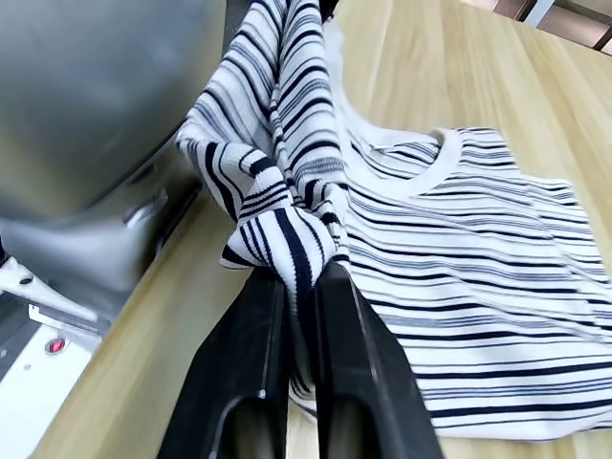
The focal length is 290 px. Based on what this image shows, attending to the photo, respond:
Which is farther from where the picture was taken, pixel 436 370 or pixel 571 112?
pixel 571 112

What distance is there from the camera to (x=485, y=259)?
0.197 metres

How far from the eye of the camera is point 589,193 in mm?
287

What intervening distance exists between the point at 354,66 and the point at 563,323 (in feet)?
1.100

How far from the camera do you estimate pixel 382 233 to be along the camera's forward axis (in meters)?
0.199

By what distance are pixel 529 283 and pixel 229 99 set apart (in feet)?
0.700

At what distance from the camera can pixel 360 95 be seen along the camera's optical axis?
0.321 meters

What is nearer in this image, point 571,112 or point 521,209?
point 521,209

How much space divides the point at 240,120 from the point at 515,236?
20.7 centimetres

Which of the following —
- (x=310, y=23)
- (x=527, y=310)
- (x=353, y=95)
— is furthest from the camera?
(x=353, y=95)

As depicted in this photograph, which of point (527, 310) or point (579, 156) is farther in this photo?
point (579, 156)

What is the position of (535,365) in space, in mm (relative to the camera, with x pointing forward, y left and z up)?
(163, -129, -68)

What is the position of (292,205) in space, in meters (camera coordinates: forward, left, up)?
(0.092, 0.004, 0.013)

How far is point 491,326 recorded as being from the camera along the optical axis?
0.171 metres

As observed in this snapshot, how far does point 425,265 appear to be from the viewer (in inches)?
7.53

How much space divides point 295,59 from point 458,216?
0.158 metres

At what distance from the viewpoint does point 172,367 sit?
143 mm

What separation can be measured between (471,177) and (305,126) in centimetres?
18.0

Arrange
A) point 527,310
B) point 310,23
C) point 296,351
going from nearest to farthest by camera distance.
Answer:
point 296,351 → point 310,23 → point 527,310

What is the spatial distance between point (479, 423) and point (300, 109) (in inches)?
6.94

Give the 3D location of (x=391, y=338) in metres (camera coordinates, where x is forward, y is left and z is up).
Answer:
(0.063, -0.018, -0.020)

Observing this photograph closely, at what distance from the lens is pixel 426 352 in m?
0.162

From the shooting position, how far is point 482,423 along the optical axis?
14.7cm
